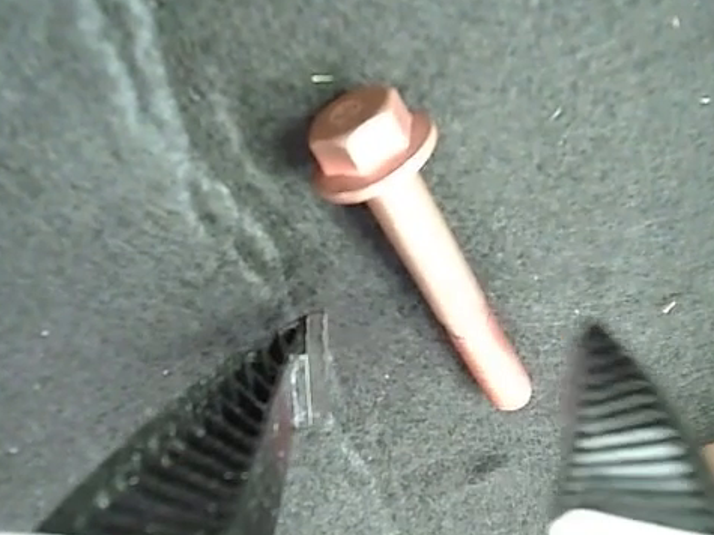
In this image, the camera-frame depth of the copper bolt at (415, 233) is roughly 11.6cm.
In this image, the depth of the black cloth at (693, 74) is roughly 12.0cm.
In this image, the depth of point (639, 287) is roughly 14.0cm.
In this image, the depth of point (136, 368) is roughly 12.7cm.
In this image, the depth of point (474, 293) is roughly 12.8cm.
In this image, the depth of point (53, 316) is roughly 11.9cm.
